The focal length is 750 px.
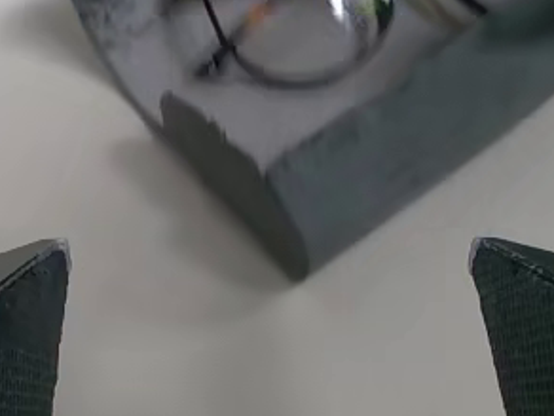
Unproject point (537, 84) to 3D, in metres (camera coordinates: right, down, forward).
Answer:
(0.066, -0.031, 0.197)

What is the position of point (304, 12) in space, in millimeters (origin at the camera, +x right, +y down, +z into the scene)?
(8, -61, 233)

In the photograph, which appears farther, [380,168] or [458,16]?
[458,16]

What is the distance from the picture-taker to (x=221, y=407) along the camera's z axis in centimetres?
16.5

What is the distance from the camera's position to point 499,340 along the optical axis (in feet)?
0.331

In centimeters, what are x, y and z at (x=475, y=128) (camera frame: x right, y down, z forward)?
(4.8, -2.0, 19.0)

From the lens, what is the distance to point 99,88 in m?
0.222

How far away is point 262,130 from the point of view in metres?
0.210

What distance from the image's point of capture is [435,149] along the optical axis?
18.5cm

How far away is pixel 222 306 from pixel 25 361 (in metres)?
0.103

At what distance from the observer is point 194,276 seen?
0.614 ft

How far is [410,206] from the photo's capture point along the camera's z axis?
0.650 ft

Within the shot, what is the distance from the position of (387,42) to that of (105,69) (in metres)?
0.085

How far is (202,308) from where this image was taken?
182 millimetres

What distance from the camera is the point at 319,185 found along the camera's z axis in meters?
0.170

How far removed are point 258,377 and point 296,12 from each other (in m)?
0.117

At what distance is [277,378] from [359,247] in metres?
0.041

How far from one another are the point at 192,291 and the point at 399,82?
0.230 ft

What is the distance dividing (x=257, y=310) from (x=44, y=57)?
0.358 ft
